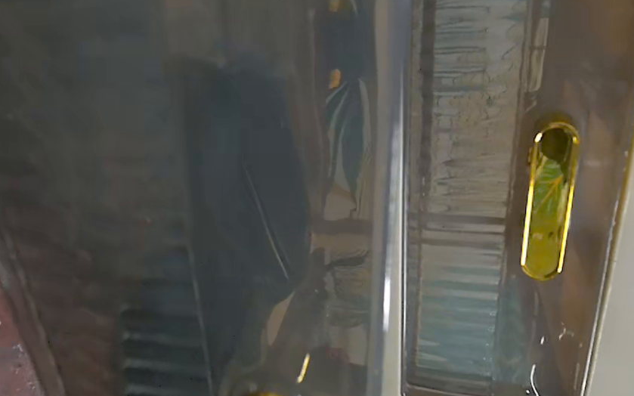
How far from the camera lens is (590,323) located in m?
0.171

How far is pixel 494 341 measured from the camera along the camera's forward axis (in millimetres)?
200

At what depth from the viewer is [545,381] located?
0.193 m

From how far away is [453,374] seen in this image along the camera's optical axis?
0.213 metres

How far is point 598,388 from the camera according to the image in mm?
177

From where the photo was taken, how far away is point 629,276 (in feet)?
0.517

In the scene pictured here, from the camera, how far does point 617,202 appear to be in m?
0.154

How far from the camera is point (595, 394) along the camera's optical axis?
0.179 metres

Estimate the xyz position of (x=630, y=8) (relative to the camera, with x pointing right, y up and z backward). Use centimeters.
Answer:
(7.9, 4.5, -13.9)
